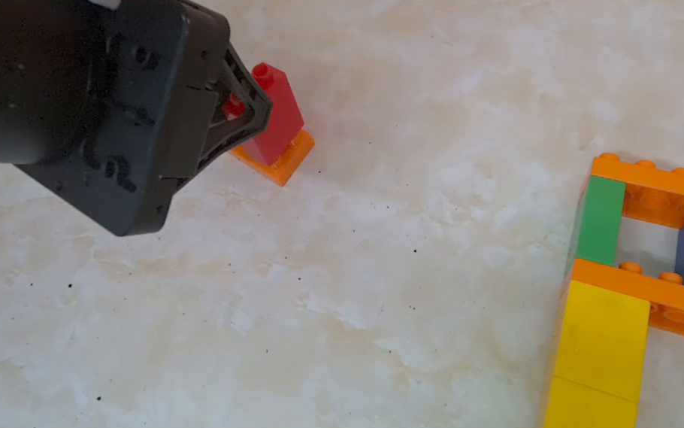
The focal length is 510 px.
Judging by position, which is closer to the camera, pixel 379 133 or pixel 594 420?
pixel 594 420

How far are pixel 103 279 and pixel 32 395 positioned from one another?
6.2 cm

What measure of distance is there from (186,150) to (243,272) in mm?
131

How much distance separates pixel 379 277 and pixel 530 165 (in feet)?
0.325

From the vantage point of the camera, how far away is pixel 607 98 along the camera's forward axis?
0.889ft

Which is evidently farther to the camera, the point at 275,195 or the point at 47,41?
the point at 275,195

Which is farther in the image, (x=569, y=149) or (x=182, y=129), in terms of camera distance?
(x=569, y=149)

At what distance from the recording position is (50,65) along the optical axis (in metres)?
0.135

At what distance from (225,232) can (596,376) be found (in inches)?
7.82

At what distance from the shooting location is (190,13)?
137 mm

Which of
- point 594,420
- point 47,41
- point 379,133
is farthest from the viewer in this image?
point 379,133

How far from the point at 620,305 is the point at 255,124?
17.1 centimetres

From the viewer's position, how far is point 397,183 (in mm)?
279

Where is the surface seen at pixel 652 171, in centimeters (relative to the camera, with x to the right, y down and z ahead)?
(14.3, -1.8, 21.9)

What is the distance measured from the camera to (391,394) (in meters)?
0.236

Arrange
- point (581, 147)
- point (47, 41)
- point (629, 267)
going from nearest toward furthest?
point (47, 41)
point (629, 267)
point (581, 147)

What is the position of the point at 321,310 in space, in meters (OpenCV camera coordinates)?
(-0.009, 0.045, 0.259)

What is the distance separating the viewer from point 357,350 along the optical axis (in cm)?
24.8

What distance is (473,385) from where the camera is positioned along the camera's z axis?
229 millimetres

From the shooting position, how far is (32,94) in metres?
0.134

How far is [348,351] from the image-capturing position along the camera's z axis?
0.248m

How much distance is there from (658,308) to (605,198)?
4.9 centimetres

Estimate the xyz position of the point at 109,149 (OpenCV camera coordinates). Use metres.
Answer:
(-0.065, -0.017, 0.151)
